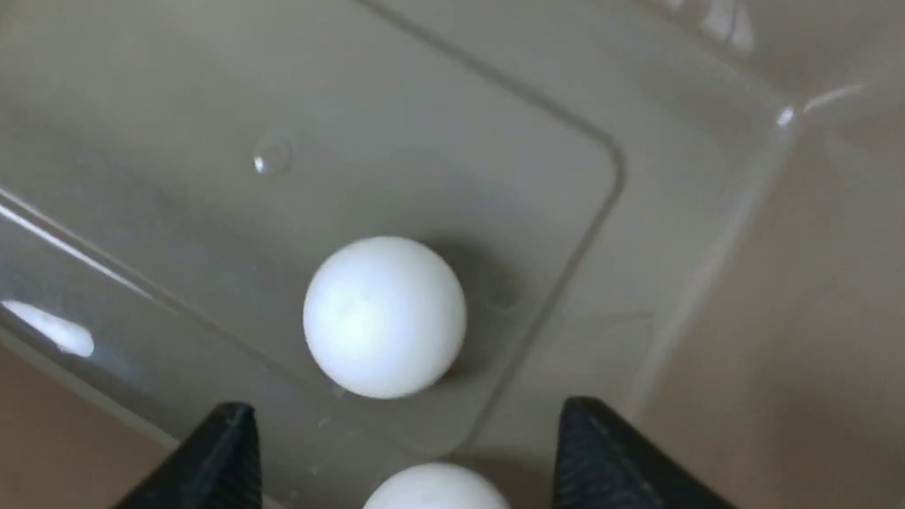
How far into the scene is the table tennis ball at pixel x=383, y=310, counting from the camera? Measure in millimeters. Number only.
Answer:
182
Width of the table tennis ball at pixel x=383, y=310 please. Measure in millimeters. Number only.
Answer:
38
